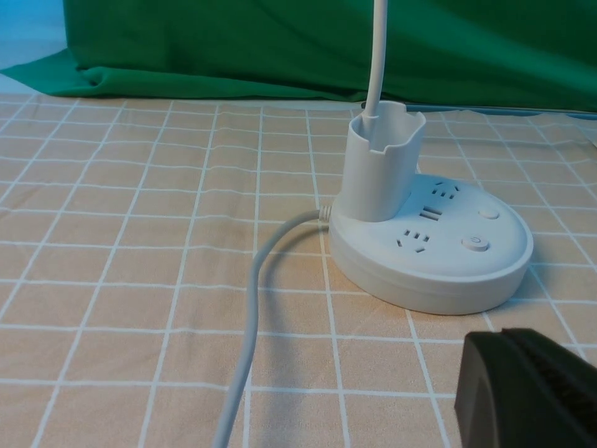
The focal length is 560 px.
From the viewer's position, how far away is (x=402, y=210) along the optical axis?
1.276 ft

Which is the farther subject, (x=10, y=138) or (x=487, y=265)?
(x=10, y=138)

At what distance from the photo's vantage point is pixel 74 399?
0.923 feet

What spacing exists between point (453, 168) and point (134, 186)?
284mm

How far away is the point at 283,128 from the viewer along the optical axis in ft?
1.886

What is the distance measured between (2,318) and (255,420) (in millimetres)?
164

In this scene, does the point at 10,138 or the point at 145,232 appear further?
the point at 10,138

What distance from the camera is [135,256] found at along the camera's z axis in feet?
1.254

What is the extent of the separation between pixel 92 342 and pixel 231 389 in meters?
0.087

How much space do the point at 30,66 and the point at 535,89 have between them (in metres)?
0.578

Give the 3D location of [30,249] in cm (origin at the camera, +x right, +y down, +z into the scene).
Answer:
(-18.3, 1.7, 38.1)

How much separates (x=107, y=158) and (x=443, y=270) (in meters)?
0.312

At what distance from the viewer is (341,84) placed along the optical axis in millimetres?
637

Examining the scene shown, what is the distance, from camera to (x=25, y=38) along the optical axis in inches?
29.96

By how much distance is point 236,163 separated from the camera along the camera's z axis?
19.84 inches

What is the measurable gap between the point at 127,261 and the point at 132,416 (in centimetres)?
12.7

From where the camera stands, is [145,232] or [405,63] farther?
[405,63]

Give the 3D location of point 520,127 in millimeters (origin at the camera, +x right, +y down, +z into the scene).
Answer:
(237, -102, 606)

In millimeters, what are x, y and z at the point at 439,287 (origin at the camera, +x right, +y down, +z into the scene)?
(84, 38, 337)

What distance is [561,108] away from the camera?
63.9cm

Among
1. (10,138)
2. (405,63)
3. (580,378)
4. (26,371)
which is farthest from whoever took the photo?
(405,63)

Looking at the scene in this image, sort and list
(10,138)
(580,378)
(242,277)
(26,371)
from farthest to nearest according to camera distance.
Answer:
(10,138), (242,277), (26,371), (580,378)

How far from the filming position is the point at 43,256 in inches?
14.79
